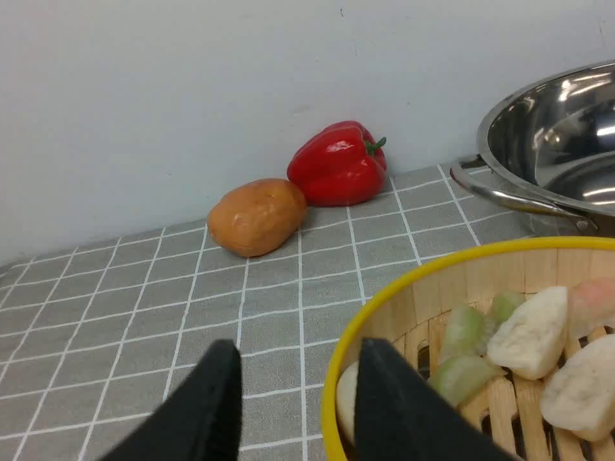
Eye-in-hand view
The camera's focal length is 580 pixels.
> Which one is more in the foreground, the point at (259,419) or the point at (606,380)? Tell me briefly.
Looks like the point at (606,380).
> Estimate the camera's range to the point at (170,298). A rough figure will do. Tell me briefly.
It's roughly 480 mm from the lens.
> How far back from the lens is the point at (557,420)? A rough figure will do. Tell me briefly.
Approximately 264 mm.
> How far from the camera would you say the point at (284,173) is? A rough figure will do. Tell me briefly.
About 583 mm.
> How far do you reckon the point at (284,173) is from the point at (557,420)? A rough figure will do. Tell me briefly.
Roughly 375 mm in a straight line.
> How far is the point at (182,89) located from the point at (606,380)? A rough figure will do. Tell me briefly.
I'd say 415 mm.
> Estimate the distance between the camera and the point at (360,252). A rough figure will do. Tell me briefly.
476 mm, roughly.
